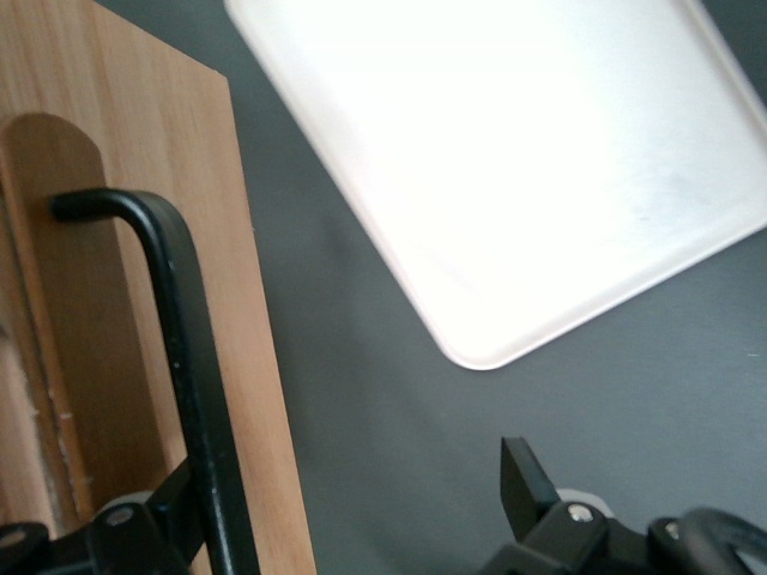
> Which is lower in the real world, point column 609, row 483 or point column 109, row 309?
point column 609, row 483
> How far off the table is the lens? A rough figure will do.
38cm
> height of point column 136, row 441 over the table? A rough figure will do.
27cm
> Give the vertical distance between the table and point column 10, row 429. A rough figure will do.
30cm
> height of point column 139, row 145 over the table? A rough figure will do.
24cm
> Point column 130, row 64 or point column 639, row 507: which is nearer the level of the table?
point column 639, row 507
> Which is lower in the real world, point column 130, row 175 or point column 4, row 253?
point column 130, row 175
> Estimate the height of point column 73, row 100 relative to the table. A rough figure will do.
26cm
